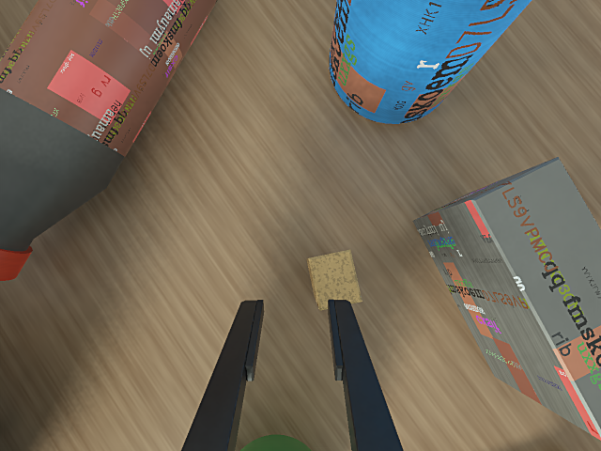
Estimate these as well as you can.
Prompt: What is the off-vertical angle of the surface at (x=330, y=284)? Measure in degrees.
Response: 90 degrees

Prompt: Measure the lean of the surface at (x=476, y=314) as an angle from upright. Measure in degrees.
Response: 0 degrees

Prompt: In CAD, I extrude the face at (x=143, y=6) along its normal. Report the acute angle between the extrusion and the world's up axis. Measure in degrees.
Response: 44 degrees

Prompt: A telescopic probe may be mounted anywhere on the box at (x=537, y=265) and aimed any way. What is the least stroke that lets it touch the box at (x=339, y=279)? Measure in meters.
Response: 0.04 meters

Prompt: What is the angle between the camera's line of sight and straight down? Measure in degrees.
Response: 6 degrees

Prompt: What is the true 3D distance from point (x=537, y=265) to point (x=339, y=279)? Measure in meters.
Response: 0.06 meters

